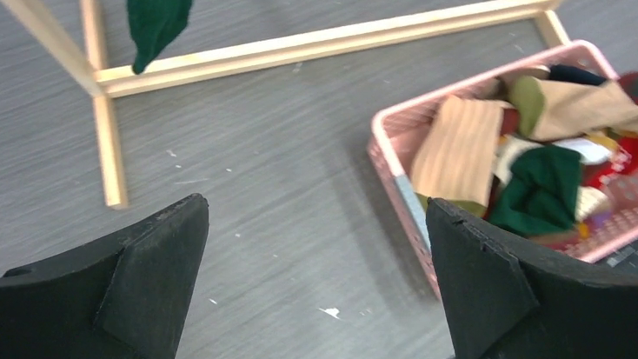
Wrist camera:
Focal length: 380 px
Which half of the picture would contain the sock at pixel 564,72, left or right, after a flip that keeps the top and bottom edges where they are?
Left.

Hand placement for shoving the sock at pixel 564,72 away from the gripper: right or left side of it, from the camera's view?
Left.

